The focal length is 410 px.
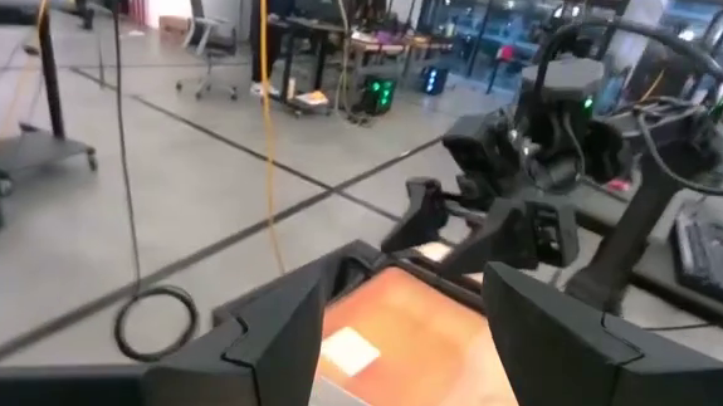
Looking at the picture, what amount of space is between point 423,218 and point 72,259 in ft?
6.692

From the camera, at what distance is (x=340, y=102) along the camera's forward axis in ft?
15.794

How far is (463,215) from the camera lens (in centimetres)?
38.5

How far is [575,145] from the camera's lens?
36.2 centimetres

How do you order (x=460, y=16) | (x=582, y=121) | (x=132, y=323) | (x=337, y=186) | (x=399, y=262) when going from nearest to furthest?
1. (x=582, y=121)
2. (x=399, y=262)
3. (x=132, y=323)
4. (x=337, y=186)
5. (x=460, y=16)

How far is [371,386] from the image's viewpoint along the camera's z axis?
58.1 cm

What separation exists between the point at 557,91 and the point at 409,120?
16.361 ft

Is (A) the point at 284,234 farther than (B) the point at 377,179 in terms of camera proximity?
No

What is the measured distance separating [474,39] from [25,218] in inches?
212.55

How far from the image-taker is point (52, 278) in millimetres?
1742

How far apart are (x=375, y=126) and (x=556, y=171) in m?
4.420

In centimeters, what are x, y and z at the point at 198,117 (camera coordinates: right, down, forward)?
(-154.1, -80.7, 384.3)

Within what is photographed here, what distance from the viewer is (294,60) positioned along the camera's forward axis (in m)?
4.898

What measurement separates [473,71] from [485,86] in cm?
30.3

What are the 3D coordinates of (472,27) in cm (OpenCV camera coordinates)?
(151.8, -241.7, 556.6)

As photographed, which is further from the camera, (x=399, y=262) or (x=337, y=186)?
(x=337, y=186)

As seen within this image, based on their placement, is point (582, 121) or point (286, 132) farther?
point (286, 132)

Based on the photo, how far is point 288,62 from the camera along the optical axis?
4389 mm

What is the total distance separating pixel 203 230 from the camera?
89.96 inches

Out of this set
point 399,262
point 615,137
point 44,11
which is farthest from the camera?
point 44,11

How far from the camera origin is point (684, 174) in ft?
1.817

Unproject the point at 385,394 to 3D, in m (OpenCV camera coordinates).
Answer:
(0.034, 0.271, 0.575)

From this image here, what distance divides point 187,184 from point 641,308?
101.30 inches
